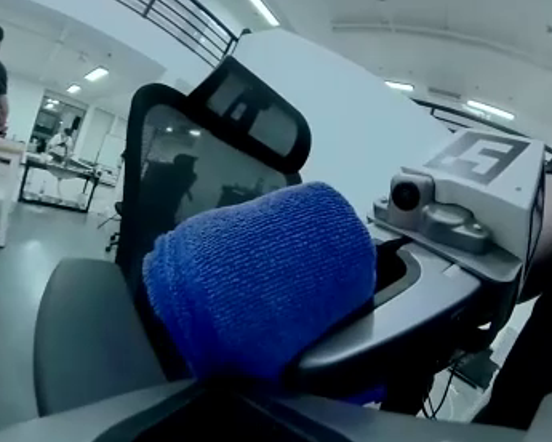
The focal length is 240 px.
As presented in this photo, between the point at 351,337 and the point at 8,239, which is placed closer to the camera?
the point at 351,337

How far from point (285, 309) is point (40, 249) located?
231.0 cm

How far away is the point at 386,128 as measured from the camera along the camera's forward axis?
2465 mm

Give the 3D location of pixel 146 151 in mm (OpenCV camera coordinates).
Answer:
(-248, -146, 430)

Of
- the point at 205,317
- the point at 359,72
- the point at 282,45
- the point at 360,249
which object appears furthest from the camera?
the point at 282,45

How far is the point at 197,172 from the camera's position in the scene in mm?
526

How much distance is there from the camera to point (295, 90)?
10.050 feet

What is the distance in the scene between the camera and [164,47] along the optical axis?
9.613 feet

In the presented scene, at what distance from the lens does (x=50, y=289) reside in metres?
0.143

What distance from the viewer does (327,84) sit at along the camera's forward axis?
2.867m

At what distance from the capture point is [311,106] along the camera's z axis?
291.0cm

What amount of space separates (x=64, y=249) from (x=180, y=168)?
1.971 metres

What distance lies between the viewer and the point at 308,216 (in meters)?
0.088

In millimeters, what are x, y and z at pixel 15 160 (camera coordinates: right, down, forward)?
(-1695, -502, 1040)

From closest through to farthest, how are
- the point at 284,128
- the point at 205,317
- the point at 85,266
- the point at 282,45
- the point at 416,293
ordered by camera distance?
the point at 205,317, the point at 416,293, the point at 85,266, the point at 284,128, the point at 282,45

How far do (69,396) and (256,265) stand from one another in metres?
0.123

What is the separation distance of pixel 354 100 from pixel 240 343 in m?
3.087

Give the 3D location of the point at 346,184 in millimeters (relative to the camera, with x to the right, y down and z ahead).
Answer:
(720, -371, 2543)

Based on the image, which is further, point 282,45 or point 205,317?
point 282,45

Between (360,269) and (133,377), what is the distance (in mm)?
140

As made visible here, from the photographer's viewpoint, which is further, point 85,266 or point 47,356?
point 85,266

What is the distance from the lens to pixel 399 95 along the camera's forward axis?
2.456 metres

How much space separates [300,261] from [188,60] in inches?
166.37
